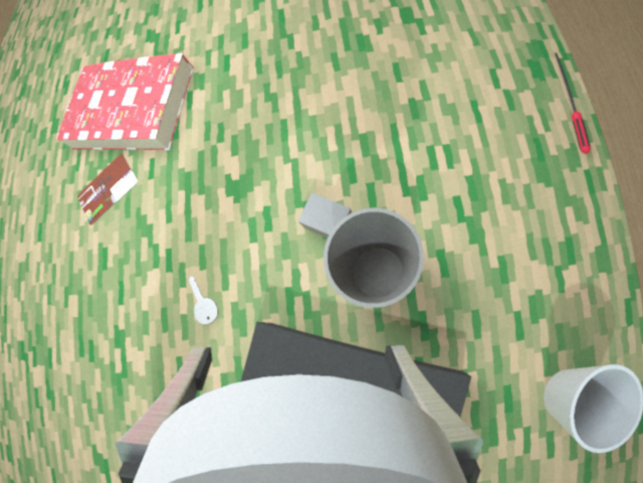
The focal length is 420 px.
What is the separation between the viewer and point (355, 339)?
0.38 m

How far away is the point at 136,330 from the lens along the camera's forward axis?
426 mm

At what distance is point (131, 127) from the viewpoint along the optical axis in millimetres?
444

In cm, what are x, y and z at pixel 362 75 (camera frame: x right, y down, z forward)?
(4.7, -18.4, 44.1)

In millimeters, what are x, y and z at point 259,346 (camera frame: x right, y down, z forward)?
(-53, 91, 350)

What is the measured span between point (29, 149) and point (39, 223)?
0.14 meters

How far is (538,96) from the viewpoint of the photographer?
400 millimetres

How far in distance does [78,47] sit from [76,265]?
1.212 ft

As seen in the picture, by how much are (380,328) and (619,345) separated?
0.811ft

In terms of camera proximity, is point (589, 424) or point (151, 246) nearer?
point (589, 424)

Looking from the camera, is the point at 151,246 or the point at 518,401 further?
the point at 151,246

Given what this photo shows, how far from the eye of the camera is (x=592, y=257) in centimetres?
35.7

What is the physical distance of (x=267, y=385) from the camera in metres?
0.08

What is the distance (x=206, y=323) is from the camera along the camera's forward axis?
0.41m

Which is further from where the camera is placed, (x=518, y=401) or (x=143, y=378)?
(x=143, y=378)

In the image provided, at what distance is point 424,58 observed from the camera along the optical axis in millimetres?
433

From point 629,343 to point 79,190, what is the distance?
665 mm
